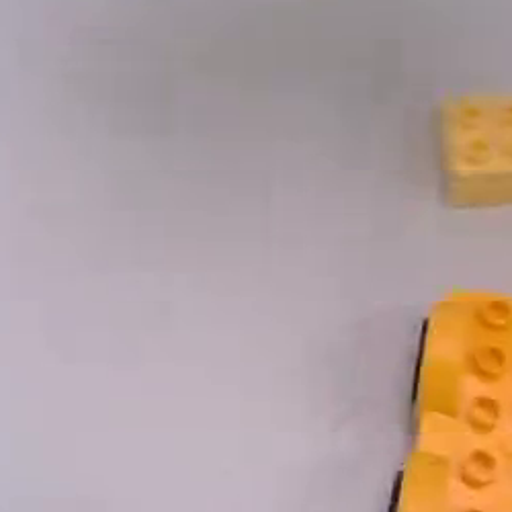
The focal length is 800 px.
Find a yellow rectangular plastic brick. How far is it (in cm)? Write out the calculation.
Position in the image: (494, 164)
Endpoints: (488, 96), (498, 204)
Size in the image = √((498 - 488)² + (204 - 96)²) = 108 px
Actual size ≈ 4.1 cm
Depth = focal length × actual size / size in the image = 800 × 4.1 / 108 = 30.4 cm
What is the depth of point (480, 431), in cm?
22.1
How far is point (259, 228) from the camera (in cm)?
29.1
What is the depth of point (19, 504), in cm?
23.5
